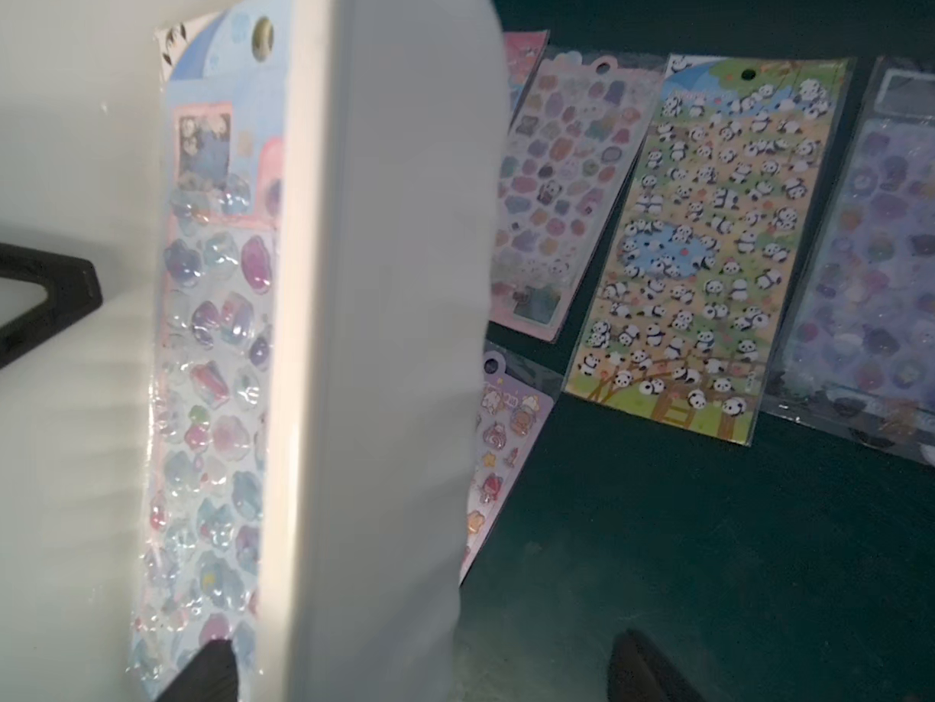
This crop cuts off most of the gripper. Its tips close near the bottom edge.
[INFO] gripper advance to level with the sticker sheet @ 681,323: 22.1 cm
